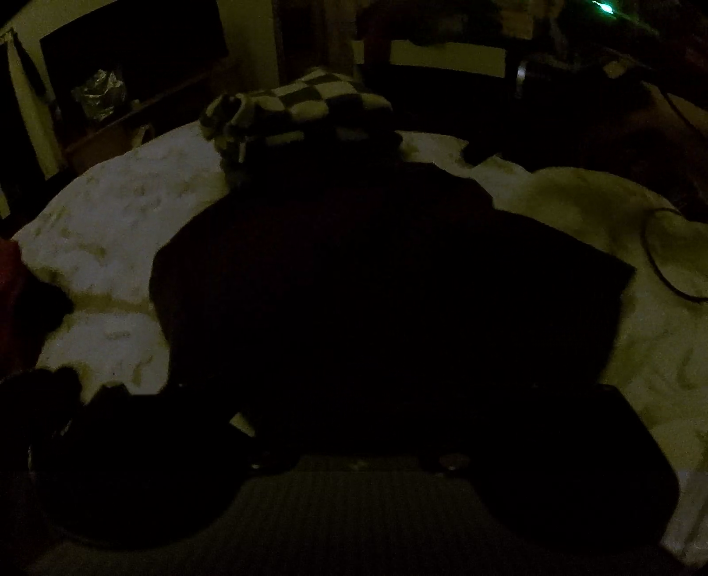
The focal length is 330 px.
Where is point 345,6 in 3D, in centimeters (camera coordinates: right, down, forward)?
(-6.8, -147.3, 126.4)

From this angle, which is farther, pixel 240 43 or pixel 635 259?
pixel 240 43

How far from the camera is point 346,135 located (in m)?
0.413

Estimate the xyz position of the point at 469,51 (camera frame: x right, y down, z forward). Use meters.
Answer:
(0.333, -0.706, 0.760)

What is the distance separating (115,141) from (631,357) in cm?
191.5

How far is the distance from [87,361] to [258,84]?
7.201 ft

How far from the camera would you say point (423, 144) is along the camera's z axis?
49.9 cm

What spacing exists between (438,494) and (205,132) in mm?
518

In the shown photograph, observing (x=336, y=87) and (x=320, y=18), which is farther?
(x=320, y=18)

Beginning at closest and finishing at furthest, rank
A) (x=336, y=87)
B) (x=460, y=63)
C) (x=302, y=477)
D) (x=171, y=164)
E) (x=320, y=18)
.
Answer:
(x=302, y=477) < (x=336, y=87) < (x=171, y=164) < (x=460, y=63) < (x=320, y=18)

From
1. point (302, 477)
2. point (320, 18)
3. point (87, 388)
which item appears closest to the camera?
point (302, 477)

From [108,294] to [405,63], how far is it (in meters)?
1.054

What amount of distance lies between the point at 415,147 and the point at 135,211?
1.704 feet

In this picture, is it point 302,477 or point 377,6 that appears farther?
point 377,6

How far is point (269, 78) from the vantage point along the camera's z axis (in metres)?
1.812

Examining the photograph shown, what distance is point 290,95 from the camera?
38.9 cm

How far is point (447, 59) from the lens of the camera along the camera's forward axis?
0.820 metres

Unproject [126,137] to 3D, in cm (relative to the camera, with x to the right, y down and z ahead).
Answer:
(-116.5, -75.5, 122.7)

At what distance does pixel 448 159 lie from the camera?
469mm

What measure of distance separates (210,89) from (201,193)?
1.534 m

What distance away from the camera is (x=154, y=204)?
0.509 meters

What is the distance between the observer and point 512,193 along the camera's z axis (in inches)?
15.00

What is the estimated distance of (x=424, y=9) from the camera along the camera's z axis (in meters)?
0.789
